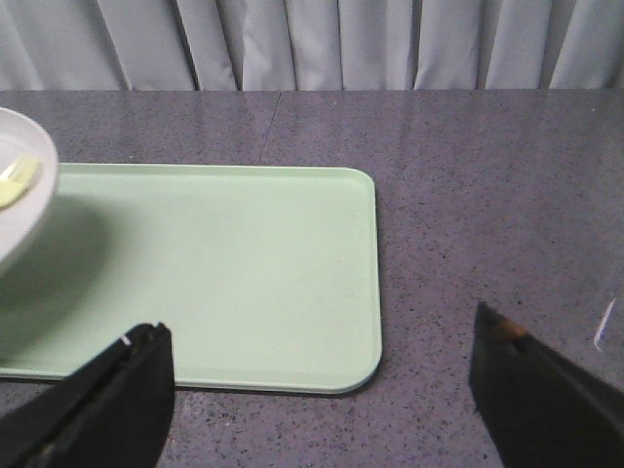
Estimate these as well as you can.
The gripper's remaining advance to be level with the plate at column 22, row 136 is 0.317m.
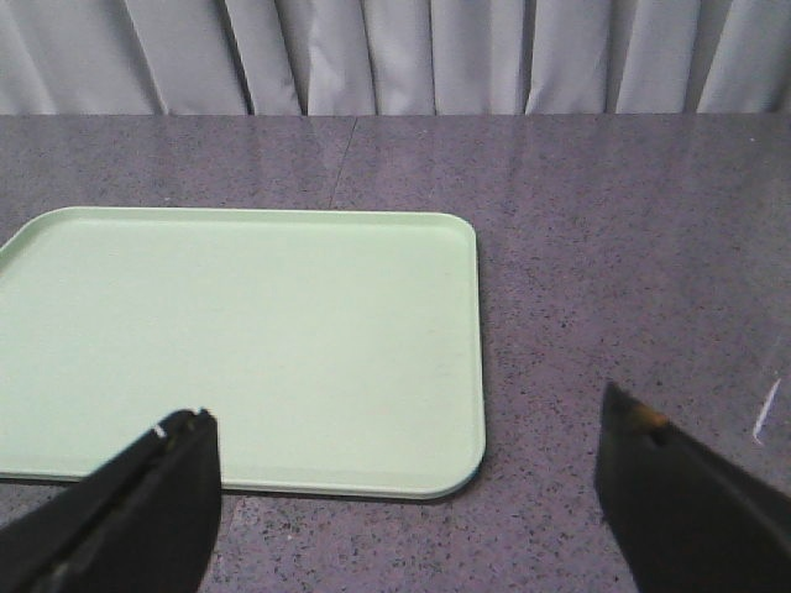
The gripper's remaining advance to be level with the tray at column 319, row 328 is 0.280m.
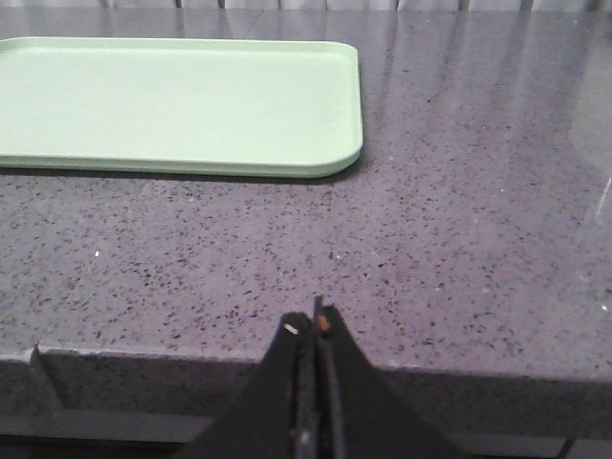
The gripper's remaining advance to be level with the tray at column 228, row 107 is 0.279m.
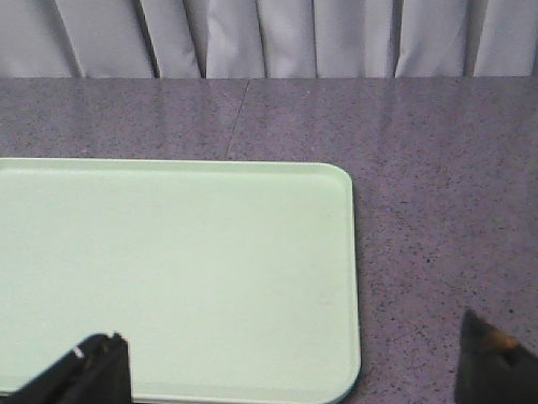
The gripper's remaining advance to be level with the tray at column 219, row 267 is 0.276m.
